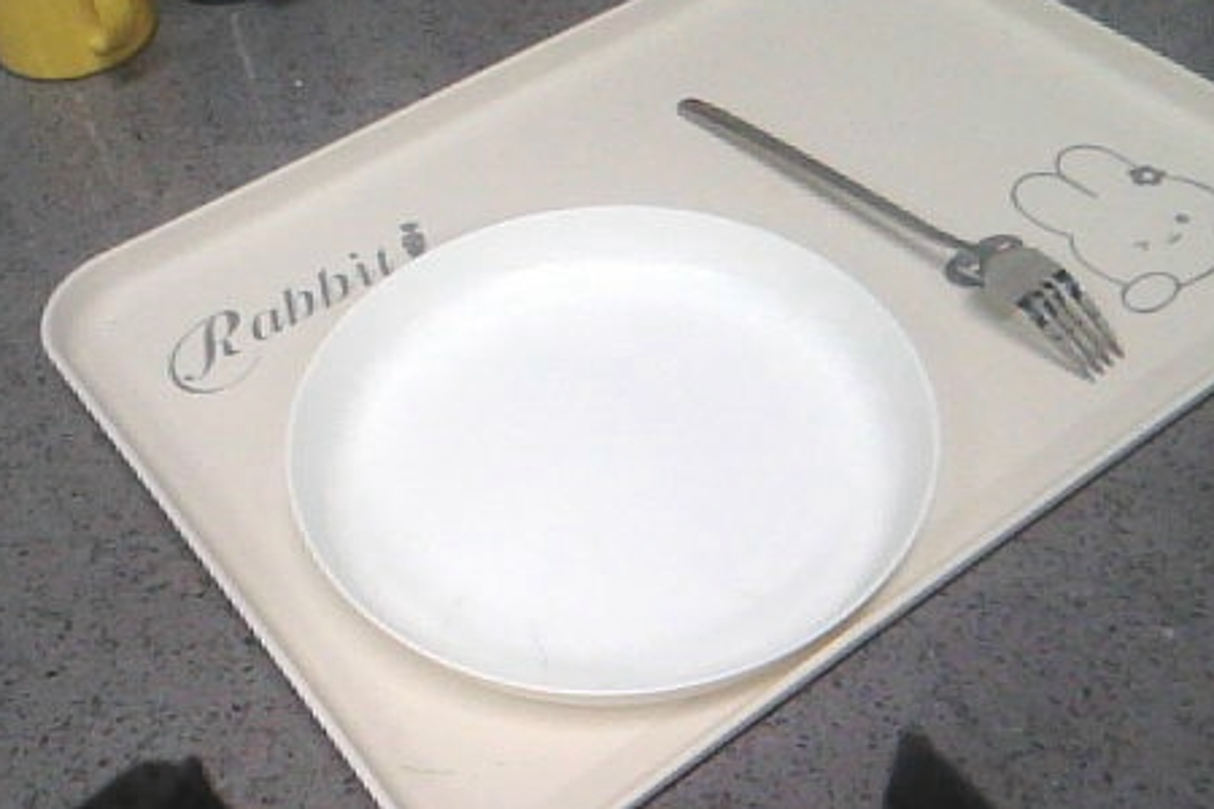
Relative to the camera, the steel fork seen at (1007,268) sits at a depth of 42.5 cm.
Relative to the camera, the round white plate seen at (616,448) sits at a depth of 39.1 cm.
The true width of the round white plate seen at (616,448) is 18.2 cm.
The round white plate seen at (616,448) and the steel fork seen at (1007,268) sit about 14.4 cm from each other.
